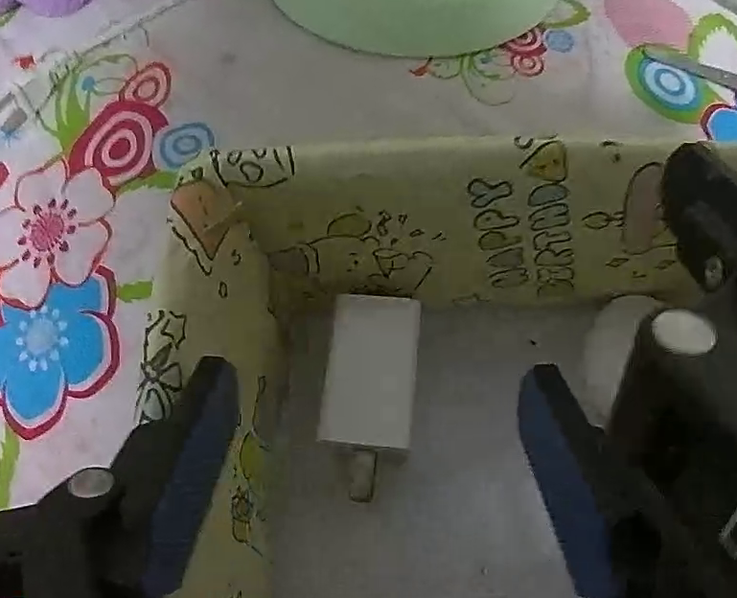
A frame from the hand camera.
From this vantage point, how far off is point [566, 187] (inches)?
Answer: The depth is 5.6 in.
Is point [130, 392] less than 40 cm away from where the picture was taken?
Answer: yes
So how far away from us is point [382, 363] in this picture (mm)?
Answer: Roughly 168 mm.
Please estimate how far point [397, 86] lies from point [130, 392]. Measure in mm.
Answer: About 180 mm, straight-line.
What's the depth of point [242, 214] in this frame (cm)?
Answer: It's roughly 14.5 cm from the lens.
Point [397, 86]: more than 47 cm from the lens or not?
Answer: no
